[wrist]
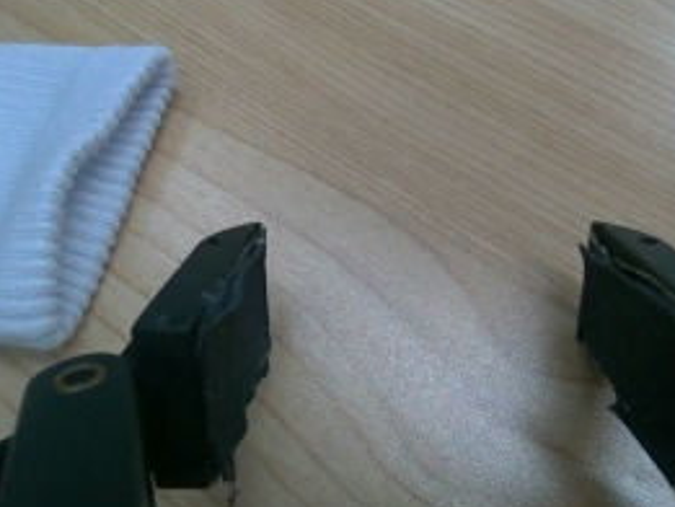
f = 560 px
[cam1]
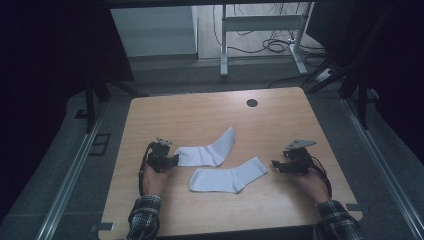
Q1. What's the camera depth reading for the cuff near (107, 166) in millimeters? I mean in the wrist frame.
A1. 122 mm

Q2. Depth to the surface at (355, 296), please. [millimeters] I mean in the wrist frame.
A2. 112 mm

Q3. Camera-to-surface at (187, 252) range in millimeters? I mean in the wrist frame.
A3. 119 mm

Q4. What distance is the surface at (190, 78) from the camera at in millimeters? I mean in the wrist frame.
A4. 138 mm

